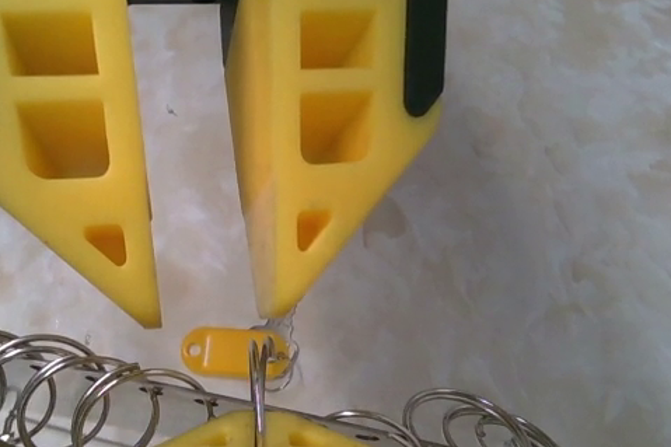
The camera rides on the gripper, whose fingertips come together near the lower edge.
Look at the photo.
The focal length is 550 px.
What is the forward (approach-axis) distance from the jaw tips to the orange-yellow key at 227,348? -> 13.0 cm
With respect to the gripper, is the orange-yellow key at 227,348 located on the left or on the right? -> left
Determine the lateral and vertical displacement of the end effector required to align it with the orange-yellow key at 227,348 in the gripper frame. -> left by 1.4 cm / down by 8.0 cm
